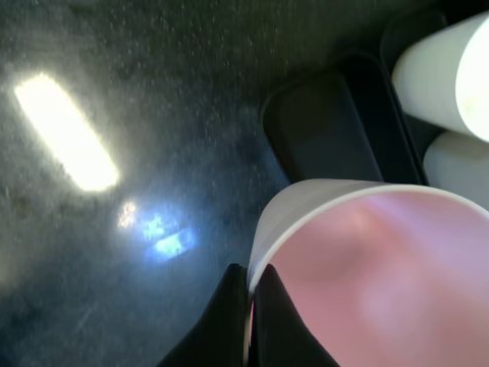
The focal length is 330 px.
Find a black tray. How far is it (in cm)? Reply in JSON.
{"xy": [333, 123], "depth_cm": 26.3}
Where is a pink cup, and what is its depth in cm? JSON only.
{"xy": [403, 266], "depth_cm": 13.0}
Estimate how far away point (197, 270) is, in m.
0.278
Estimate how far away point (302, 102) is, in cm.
25.6
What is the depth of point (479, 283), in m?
0.100
